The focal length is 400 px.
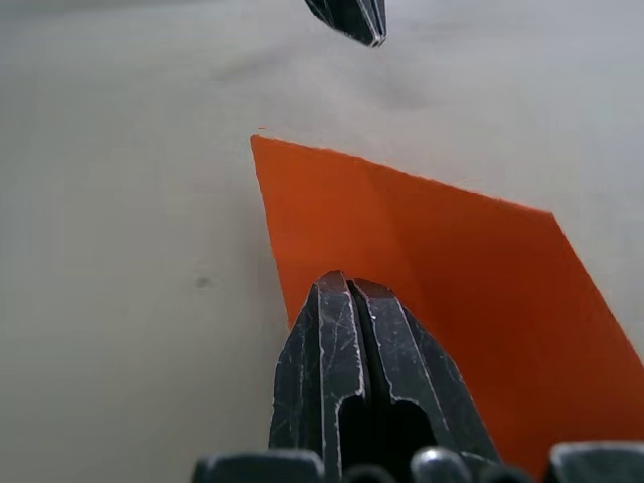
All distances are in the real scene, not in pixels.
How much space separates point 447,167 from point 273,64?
10.5 centimetres

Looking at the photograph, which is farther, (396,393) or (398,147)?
(398,147)

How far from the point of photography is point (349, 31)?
0.155m

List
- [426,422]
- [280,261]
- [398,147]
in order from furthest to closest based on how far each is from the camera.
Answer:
[398,147] → [280,261] → [426,422]

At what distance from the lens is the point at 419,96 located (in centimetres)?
18.5

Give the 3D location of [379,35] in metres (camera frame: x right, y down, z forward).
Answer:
(0.022, -0.077, 0.149)

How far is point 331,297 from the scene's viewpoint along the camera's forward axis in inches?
3.00

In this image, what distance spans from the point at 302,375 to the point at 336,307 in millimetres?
16

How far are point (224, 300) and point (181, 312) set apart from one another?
0.014 metres

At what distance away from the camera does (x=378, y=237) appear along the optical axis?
0.116 meters

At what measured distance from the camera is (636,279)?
0.123 metres

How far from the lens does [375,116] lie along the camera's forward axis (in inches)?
7.03

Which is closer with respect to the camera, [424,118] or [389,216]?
[389,216]

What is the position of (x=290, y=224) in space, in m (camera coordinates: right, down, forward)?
(-0.010, -0.004, 0.119)

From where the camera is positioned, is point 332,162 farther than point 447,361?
Yes

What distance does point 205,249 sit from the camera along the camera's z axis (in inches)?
5.45

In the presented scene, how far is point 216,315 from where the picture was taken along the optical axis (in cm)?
12.3

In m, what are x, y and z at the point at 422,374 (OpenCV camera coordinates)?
(0.016, 0.021, 0.062)

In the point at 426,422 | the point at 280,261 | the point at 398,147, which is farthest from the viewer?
the point at 398,147

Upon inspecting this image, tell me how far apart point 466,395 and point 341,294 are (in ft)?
0.094

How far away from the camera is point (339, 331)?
6.8 centimetres

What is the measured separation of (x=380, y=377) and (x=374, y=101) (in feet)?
0.497
